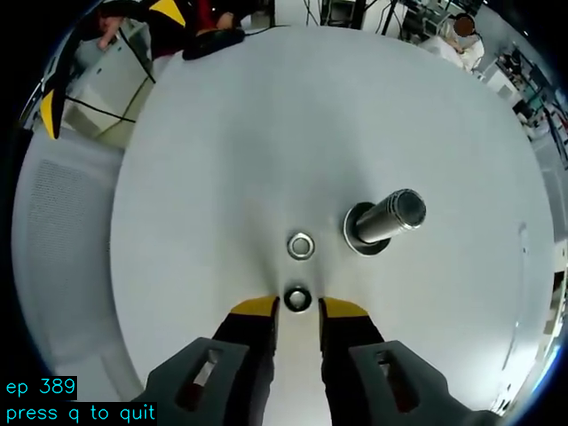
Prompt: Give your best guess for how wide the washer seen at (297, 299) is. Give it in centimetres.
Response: 2cm

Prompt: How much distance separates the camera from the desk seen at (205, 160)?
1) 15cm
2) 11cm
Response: 1)

